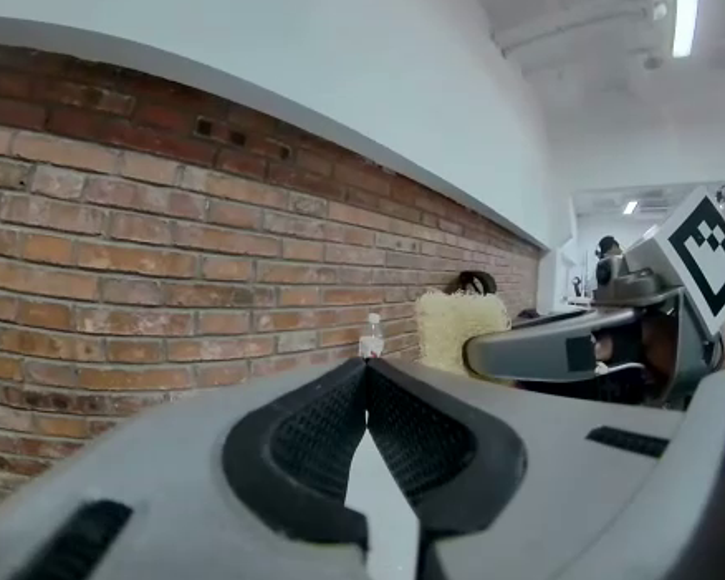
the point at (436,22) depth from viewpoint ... 66.6 centimetres
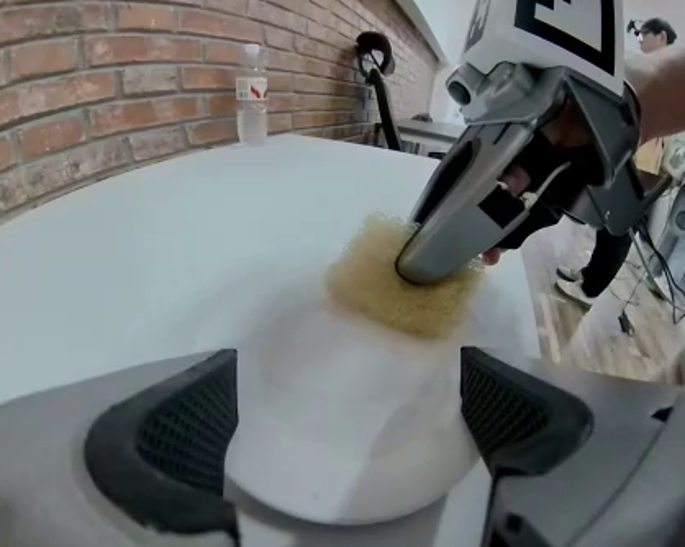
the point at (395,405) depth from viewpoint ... 11.3 centimetres
